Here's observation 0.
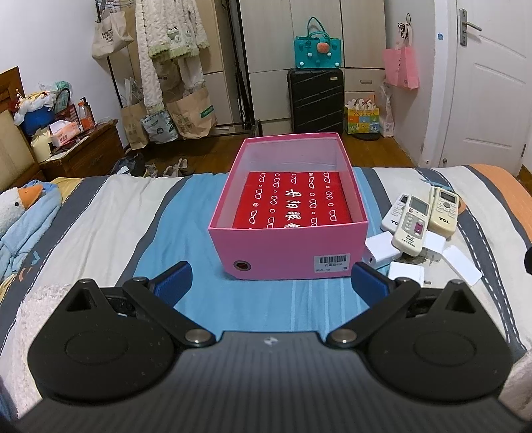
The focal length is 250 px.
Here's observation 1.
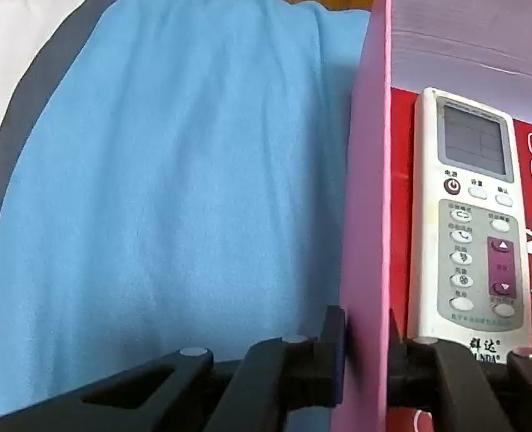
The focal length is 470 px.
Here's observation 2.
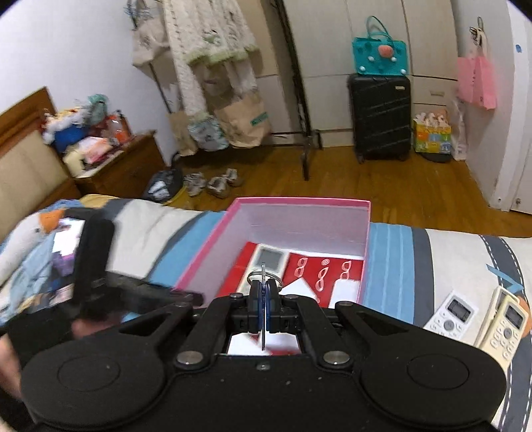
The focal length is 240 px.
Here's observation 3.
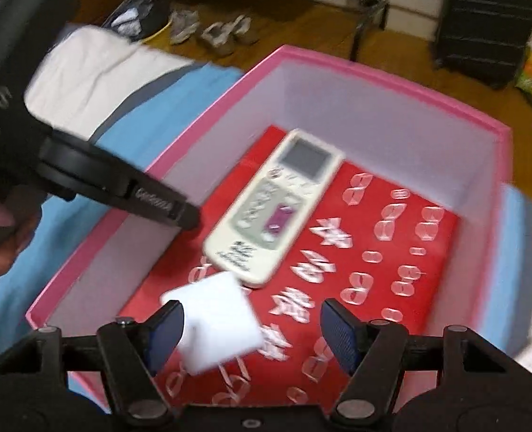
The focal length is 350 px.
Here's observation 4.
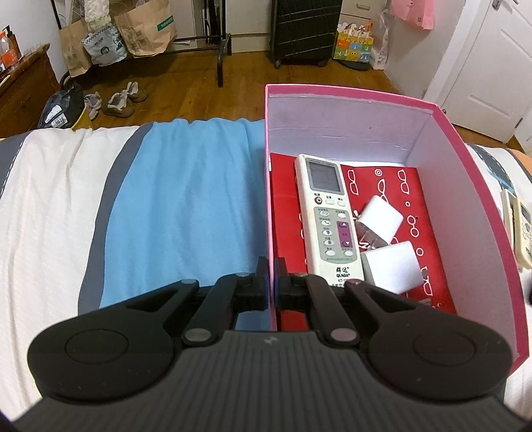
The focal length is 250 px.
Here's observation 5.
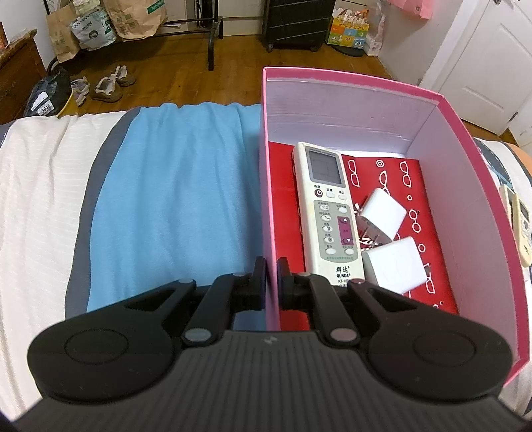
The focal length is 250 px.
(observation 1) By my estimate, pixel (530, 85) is 238 mm from the camera.
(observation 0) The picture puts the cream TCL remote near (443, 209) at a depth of 393 mm.
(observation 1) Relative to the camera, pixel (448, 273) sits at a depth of 183 mm.
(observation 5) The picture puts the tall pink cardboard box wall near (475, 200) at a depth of 182 mm.
